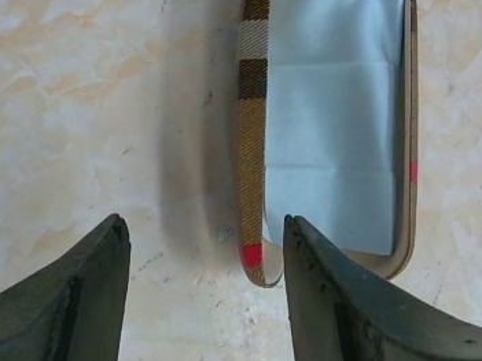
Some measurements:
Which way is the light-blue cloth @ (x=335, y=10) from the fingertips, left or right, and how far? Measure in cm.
Right 6.0 centimetres
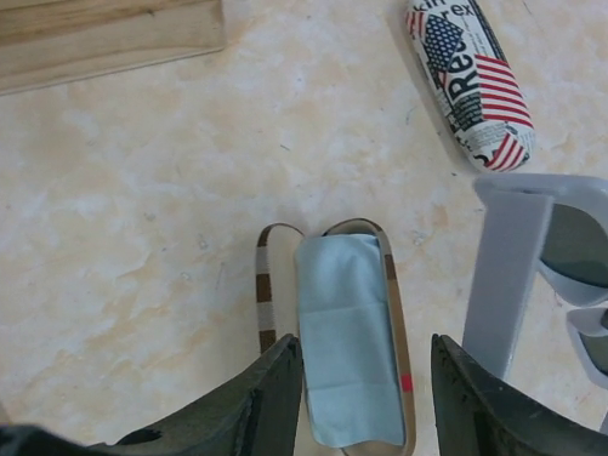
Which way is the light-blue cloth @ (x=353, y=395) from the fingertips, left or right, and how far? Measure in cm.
Left 0.8 centimetres
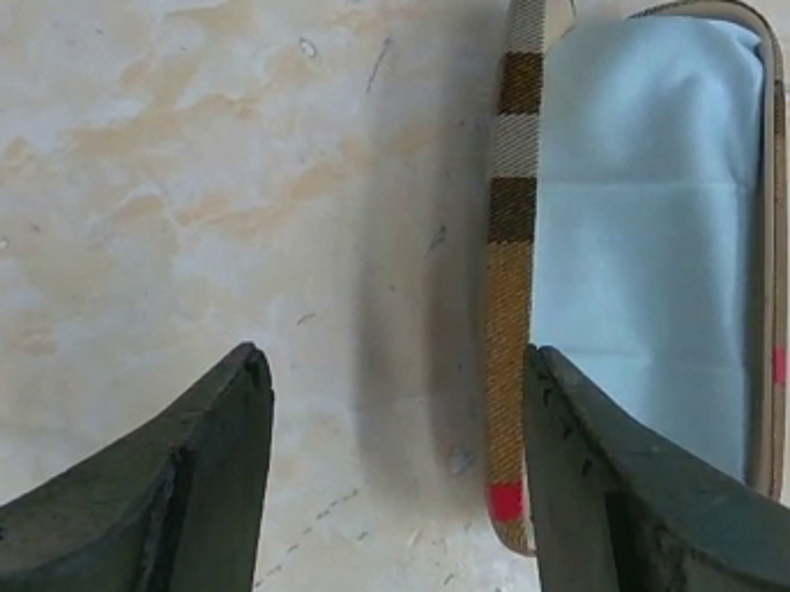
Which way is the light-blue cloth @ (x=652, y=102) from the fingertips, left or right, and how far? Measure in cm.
Right 7.3 centimetres
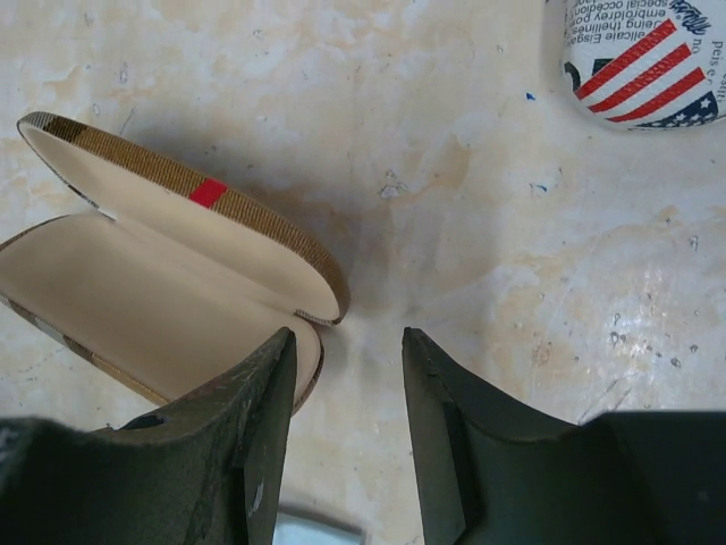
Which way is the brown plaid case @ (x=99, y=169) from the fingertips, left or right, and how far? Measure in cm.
Left 11.4 centimetres
